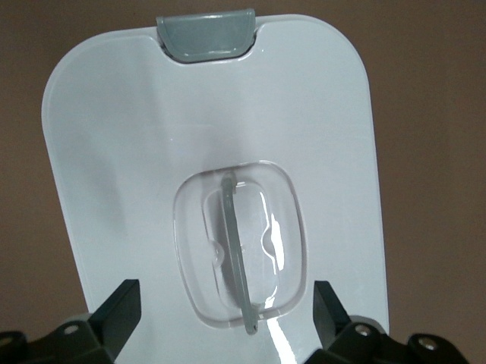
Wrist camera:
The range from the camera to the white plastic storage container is 21.5 cm.
